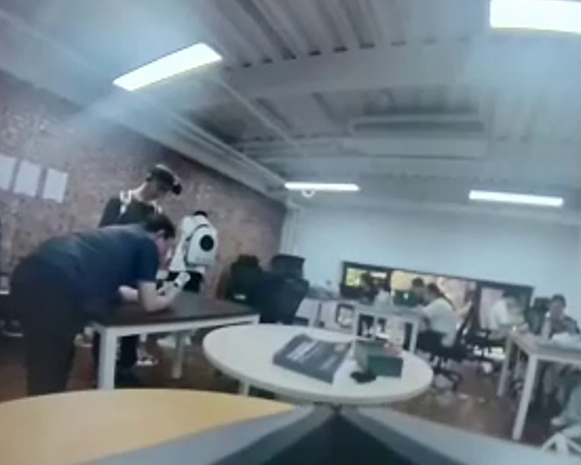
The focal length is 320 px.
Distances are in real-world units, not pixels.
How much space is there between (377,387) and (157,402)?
0.654 meters

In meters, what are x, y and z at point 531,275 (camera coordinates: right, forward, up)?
(3.432, 3.800, -0.578)

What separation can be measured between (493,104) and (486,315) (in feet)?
9.672

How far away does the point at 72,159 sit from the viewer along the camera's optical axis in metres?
2.824

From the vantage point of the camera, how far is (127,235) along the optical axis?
4.646 ft

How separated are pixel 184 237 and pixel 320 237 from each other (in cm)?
254.3

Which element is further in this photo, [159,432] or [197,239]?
[197,239]

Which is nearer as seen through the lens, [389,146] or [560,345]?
[560,345]

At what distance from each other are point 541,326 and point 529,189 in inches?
93.86

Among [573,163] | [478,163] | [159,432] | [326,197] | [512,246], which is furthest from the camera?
[326,197]

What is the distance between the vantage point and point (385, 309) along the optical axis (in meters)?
3.402

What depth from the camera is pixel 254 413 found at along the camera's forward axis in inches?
26.56

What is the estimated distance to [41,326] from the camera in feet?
3.384

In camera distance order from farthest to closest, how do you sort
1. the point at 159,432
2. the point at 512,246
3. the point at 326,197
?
the point at 326,197 > the point at 512,246 > the point at 159,432

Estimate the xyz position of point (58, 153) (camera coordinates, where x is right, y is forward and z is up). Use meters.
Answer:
(-2.199, 2.685, 0.771)

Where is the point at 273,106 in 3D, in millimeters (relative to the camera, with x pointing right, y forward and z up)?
(-208, 3620, 1463)

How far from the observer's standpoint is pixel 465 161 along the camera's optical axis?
11.632 ft

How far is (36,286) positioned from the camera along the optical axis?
1027 mm

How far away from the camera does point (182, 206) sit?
4.098 meters

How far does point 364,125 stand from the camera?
3.202m

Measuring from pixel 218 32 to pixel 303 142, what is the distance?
70.87 inches

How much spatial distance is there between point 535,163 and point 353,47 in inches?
93.30

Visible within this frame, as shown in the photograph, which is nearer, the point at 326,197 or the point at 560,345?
the point at 560,345
